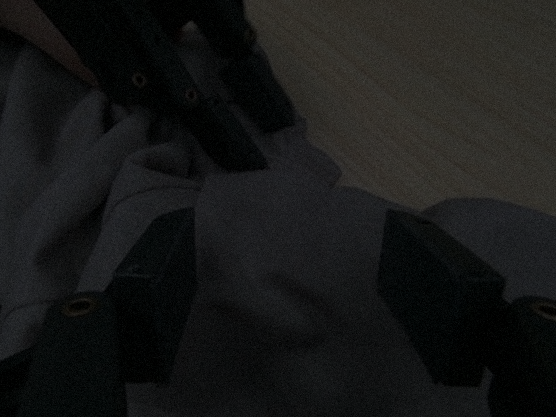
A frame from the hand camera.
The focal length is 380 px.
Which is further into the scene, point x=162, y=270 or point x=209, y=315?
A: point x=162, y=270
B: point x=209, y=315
B: point x=209, y=315
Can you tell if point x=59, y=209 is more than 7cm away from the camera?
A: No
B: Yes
B: Yes
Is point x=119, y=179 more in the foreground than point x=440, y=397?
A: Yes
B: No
B: No
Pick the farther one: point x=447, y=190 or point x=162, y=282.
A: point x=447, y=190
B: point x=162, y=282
A: point x=447, y=190
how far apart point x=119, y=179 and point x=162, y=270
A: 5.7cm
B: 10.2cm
B: 10.2cm
